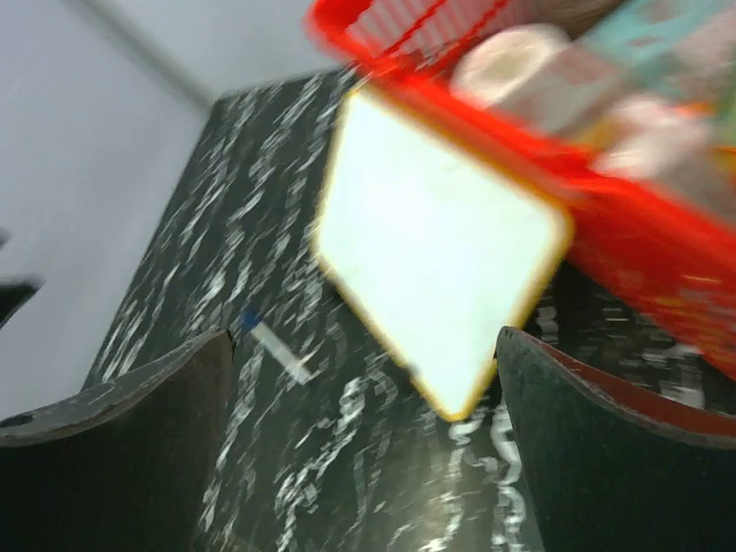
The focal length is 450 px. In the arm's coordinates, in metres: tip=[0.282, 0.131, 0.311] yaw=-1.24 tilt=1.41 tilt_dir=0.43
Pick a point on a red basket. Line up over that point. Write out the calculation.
Red basket: pixel (652, 250)
Going straight down, the gripper lands at: (548, 455)
Gap right in the picture ≈ 0.101 m
Gap up in the picture ≈ 0.074 m
Picture right, in the arm's axes = (cos(yaw), sin(yaw)) = (cos(-1.24), sin(-1.24)) = (0.325, -0.946)
Picture up, in the arm's axes = (-sin(yaw), cos(yaw)) = (0.946, 0.325)
Move = gap right · picture right + gap up · picture up = 0.101 · (0.325, -0.946) + 0.074 · (0.946, 0.325) = (0.103, -0.071) m
New position = tip + move = (0.282, 0.131) + (0.103, -0.071) = (0.385, 0.060) m
Length of the move = √(0.103² + (-0.071)²) = 0.125 m
Already lined up (within 0.02 m)? 0.125 ≥ 0.02, so no
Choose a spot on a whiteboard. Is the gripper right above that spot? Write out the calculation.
Whiteboard: pixel (441, 250)
Going straight down, the gripper lands at: (548, 455)
Gap right in the picture ≈ -0.039 m
Gap up in the picture ≈ 0.156 m
Picture right, in the arm's axes = (cos(yaw), sin(yaw)) = (cos(-1.24), sin(-1.24)) = (0.325, -0.946)
Picture up, in the arm's axes = (-sin(yaw), cos(yaw)) = (0.946, 0.325)
Move = gap right · picture right + gap up · picture up = -0.039 · (0.325, -0.946) + 0.156 · (0.946, 0.325) = (0.135, 0.088) m
New position = tip + move = (0.282, 0.131) + (0.135, 0.088) = (0.417, 0.219) m
Length of the move = √(0.135² + 0.088²) = 0.161 m
Lined up (within 0.02 m)? 0.161 ≥ 0.02, so no
